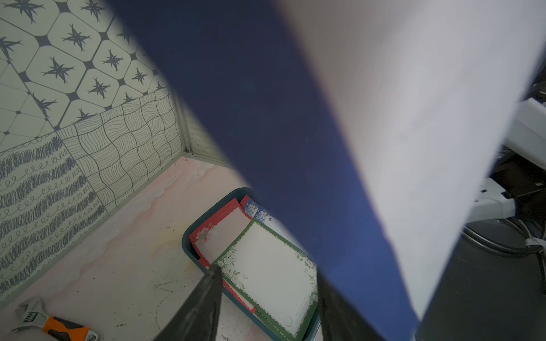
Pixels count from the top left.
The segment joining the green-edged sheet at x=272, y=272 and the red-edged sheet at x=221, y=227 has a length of 18.1 cm.
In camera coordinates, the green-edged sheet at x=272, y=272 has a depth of 46.8 cm.
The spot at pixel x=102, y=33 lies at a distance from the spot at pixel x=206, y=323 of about 72.4 cm.
